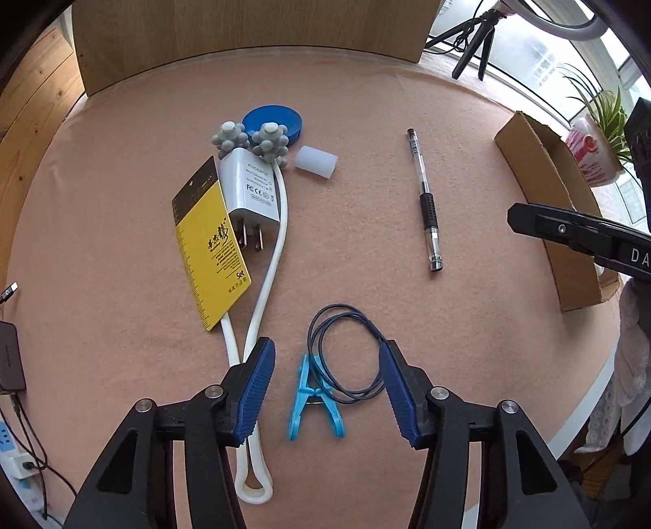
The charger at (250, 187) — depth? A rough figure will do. roughly 132 millimetres
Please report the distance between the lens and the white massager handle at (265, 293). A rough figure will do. roughly 139 millimetres
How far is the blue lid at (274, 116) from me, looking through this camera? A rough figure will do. roughly 174 millimetres
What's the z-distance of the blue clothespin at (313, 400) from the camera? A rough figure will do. roughly 137 millimetres
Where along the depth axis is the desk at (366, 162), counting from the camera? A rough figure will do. roughly 192 millimetres
